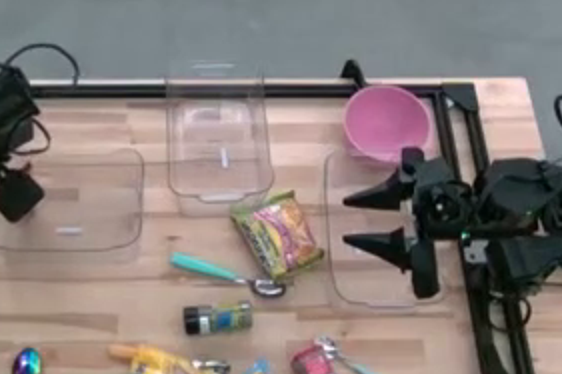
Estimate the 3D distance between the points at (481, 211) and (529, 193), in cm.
8.1
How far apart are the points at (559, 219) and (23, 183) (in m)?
0.63
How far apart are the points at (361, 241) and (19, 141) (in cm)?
45.9
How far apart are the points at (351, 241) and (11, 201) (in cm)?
43.3
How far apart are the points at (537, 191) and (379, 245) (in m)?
0.18
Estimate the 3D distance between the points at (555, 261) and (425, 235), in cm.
27.9
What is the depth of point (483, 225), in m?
0.71
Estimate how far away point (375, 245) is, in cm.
74.0
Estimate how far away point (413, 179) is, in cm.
76.5
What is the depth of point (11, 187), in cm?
83.8
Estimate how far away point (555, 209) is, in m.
0.67
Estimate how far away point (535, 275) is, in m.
0.88
